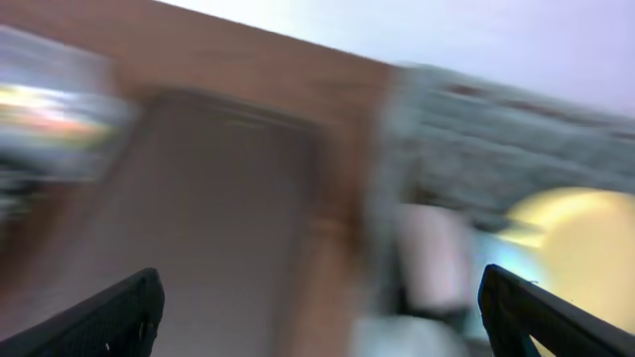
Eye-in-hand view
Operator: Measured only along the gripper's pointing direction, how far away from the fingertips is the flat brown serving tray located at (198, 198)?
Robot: Approx. 30.7 cm
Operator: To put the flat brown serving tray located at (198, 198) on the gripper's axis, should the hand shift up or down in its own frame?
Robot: Down
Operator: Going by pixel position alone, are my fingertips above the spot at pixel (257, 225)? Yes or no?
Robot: No
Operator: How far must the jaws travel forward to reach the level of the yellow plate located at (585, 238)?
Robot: Approx. 24.6 cm
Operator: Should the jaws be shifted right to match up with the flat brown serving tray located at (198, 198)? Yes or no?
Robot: No
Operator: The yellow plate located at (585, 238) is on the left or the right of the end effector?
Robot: Right
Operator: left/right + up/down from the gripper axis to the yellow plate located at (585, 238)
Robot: 32.2 cm right; 15.3 cm down
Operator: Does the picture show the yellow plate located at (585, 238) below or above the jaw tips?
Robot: Above
